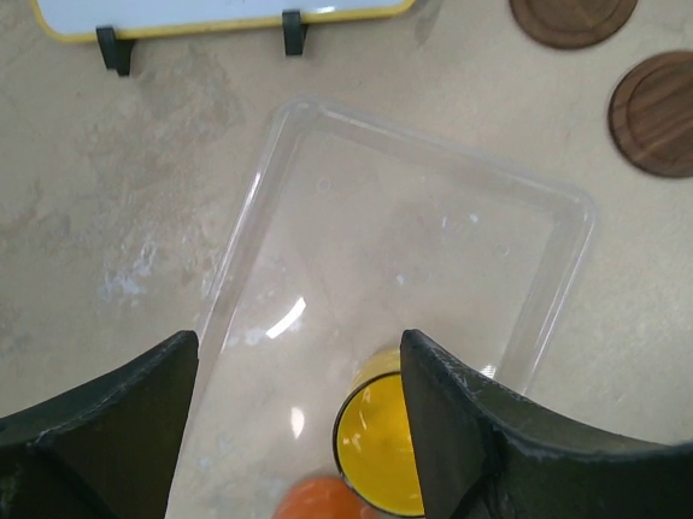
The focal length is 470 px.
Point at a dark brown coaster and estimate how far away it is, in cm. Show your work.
Pixel: (565, 7)
Edges: (511, 9), (633, 9)
Size in pixels = 633 - 511 = 122 px
Physical size ~ 8.4 cm
Depth = focal length * physical size / size in pixels = 470 * 8.4 / 122 = 32.4 cm
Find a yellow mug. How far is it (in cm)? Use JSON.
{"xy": [370, 441], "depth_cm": 28.2}
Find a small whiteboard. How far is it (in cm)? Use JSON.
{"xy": [140, 1], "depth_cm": 35.3}
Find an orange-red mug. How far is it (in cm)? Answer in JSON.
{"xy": [319, 513], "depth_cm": 30.3}
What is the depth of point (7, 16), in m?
0.413
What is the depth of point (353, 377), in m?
0.363
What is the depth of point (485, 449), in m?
0.074
